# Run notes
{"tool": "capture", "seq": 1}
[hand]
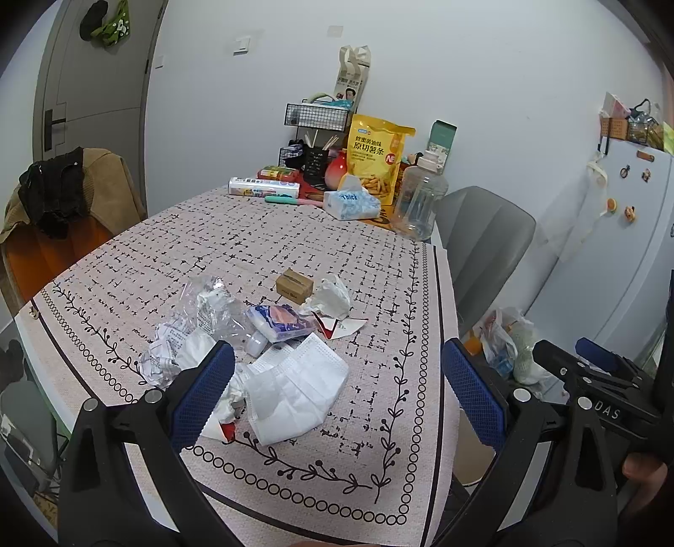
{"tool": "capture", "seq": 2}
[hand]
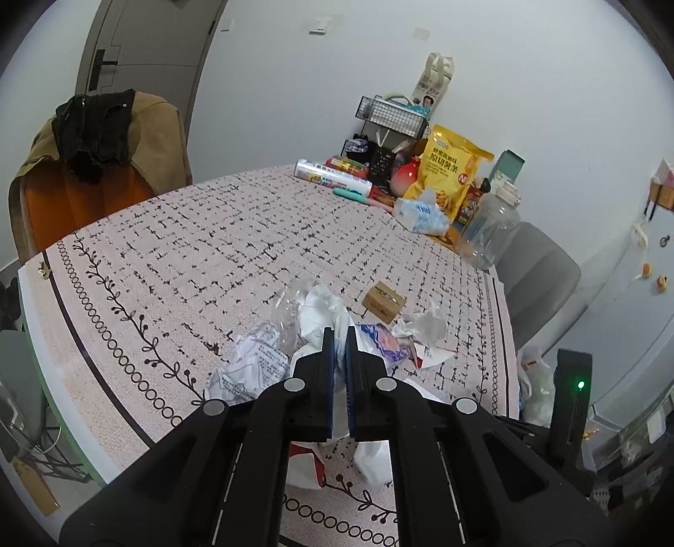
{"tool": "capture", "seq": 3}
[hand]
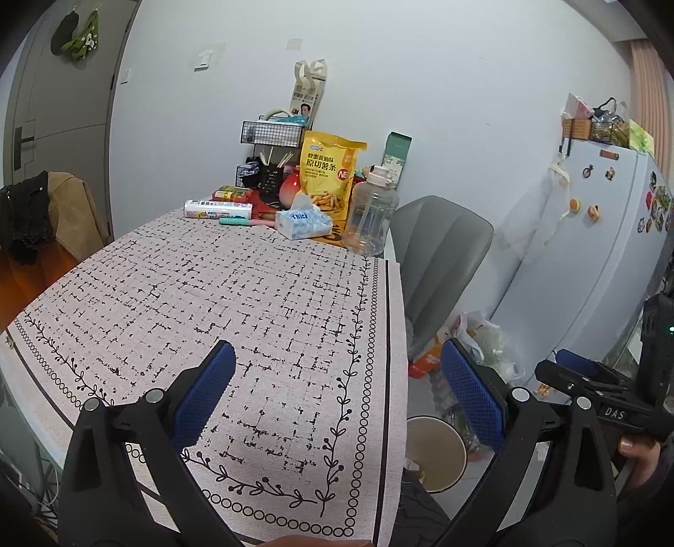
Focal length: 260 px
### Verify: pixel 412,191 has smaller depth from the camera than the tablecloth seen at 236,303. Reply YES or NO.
NO

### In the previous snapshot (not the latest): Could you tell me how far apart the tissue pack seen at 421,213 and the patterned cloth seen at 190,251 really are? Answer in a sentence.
The distance separating the tissue pack seen at 421,213 and the patterned cloth seen at 190,251 is roughly 19.5 inches.

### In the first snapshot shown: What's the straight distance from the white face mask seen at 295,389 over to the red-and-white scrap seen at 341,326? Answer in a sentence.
The vector from the white face mask seen at 295,389 to the red-and-white scrap seen at 341,326 has a length of 5.1 inches.

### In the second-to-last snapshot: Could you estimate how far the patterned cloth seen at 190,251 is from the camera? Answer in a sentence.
The estimated depth of the patterned cloth seen at 190,251 from the camera is 11.7 inches.

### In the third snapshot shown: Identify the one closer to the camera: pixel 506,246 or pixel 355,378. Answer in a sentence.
Of pixel 506,246 and pixel 355,378, nearest the camera position is pixel 355,378.

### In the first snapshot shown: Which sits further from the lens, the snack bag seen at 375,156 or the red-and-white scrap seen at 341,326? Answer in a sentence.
From the camera's viewpoint, the farther of the red-and-white scrap seen at 341,326 and the snack bag seen at 375,156 is the snack bag.

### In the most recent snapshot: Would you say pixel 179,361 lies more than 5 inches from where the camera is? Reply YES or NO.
YES

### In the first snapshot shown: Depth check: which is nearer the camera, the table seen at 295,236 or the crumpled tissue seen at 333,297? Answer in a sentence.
The nearer to the camera, of the table seen at 295,236 and the crumpled tissue seen at 333,297, is the crumpled tissue.

